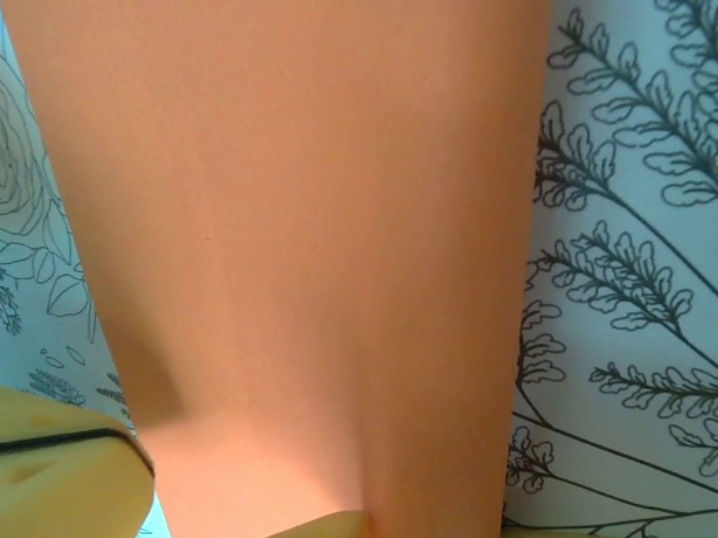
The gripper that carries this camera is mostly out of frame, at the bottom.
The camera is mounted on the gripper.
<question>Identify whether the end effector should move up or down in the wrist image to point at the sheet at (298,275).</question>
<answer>Up</answer>
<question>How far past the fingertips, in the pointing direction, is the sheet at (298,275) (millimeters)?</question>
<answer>Roughly 6 mm</answer>
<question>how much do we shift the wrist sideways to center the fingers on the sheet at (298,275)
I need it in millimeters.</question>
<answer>Left 22 mm</answer>
